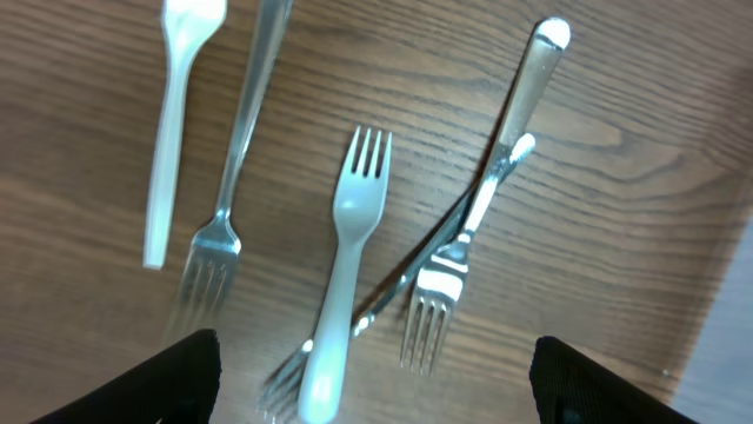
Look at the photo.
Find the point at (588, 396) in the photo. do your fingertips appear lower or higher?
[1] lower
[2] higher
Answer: 2
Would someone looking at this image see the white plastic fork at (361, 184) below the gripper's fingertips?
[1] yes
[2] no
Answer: 2
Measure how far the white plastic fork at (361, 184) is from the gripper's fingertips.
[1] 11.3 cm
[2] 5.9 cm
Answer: 1
